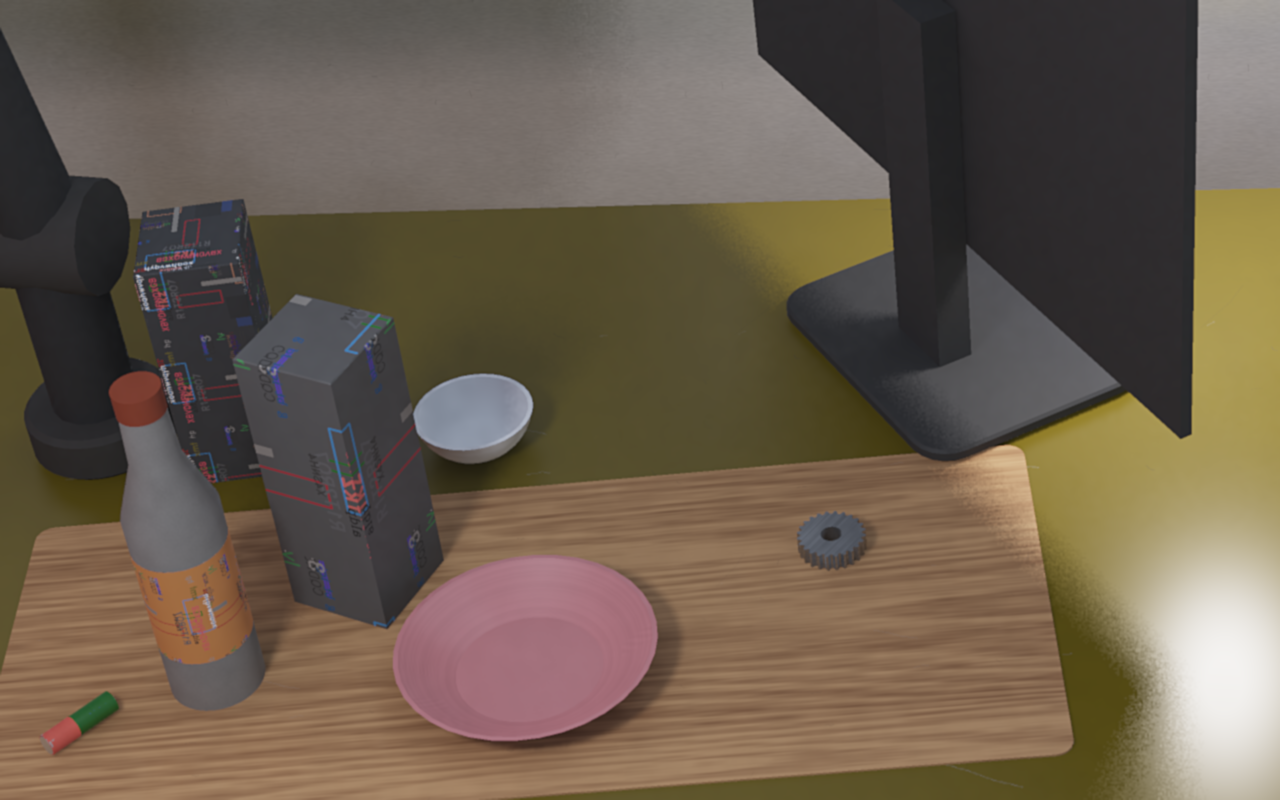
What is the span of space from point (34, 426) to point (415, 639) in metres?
0.36

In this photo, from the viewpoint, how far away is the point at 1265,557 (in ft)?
5.59

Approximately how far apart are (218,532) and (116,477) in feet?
0.93

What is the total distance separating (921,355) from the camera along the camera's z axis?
1880 millimetres

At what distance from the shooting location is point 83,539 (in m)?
1.84

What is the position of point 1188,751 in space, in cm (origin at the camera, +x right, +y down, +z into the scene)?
(31.5, 20.2, 158.4)

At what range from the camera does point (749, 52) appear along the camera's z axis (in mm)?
2141

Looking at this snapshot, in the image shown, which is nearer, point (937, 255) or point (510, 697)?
point (510, 697)

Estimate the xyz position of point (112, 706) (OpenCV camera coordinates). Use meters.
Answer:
(-0.325, 0.189, 1.698)

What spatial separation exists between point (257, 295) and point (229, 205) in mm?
62

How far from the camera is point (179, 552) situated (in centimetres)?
162.0

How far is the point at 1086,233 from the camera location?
1.66 m

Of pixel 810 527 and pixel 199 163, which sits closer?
pixel 810 527

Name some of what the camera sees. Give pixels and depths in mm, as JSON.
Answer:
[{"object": "bowl", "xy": [473, 417], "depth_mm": 1891}, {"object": "box", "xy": [340, 458], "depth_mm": 1654}]

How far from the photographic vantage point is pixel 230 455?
1862 millimetres

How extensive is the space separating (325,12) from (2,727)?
69.6 centimetres

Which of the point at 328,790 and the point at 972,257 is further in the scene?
the point at 972,257

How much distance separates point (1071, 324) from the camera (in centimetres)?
172.1
